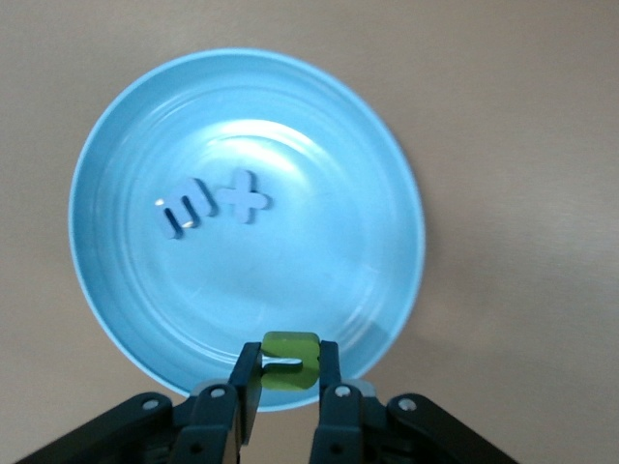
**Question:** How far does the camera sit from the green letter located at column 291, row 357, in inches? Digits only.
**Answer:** 6

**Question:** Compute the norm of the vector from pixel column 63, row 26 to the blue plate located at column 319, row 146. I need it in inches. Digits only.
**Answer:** 7

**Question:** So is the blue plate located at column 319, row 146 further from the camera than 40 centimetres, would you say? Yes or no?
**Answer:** No.

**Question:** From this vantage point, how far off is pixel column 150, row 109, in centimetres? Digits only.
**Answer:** 21

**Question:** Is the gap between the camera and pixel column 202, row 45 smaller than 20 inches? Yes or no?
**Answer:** Yes.

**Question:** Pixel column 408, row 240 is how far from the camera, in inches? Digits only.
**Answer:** 8

